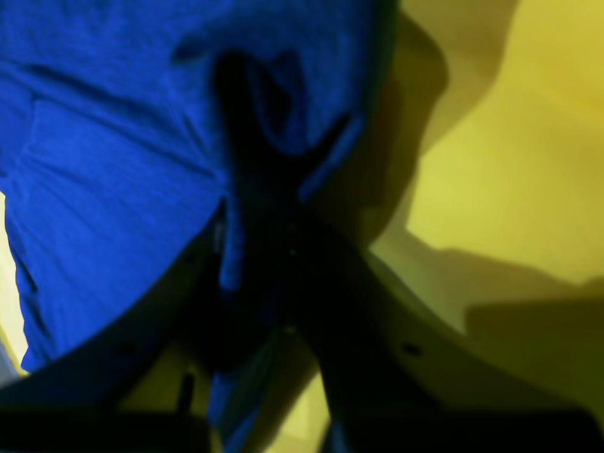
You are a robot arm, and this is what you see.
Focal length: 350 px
[request] depth of point [82, 396]
In m, please. Reply in plain English.
[reply] 0.047 m from the camera.
[request] I want to know how far point [395, 107] is from the camera. In m, please. Reply in plain English.
[reply] Around 0.094 m.
[request] Quick one: depth of point [576, 358], in m? Reply in plain English.
[reply] 0.087 m or so.
